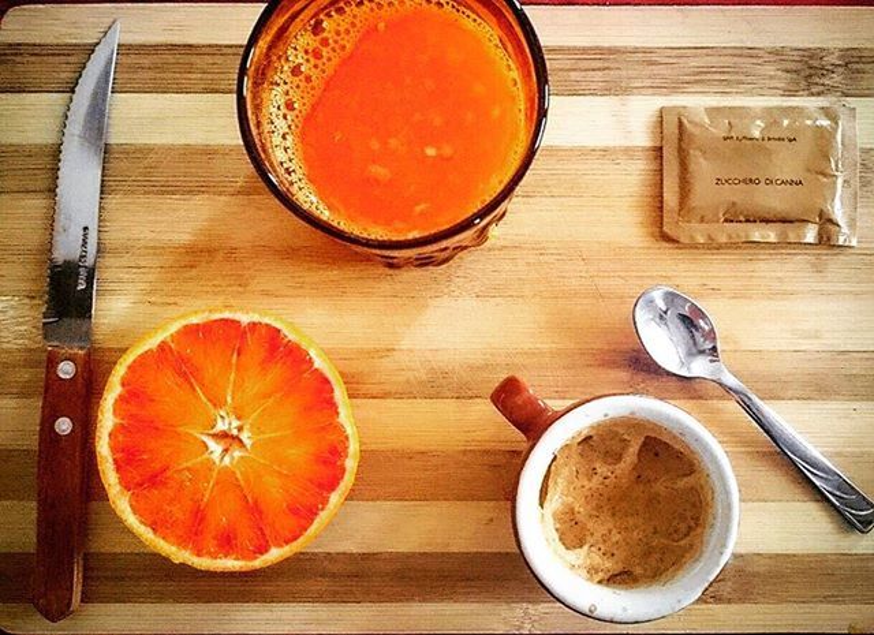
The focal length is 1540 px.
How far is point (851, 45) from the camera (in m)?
0.516
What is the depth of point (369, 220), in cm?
45.9
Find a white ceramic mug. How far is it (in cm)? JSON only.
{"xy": [530, 511], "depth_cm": 47.2}
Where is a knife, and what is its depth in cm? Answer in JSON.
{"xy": [70, 342], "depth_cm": 50.5}
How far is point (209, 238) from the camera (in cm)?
51.3
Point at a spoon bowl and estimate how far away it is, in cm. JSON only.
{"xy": [678, 333], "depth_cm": 50.5}
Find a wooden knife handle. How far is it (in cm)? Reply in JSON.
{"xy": [63, 481], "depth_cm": 50.0}
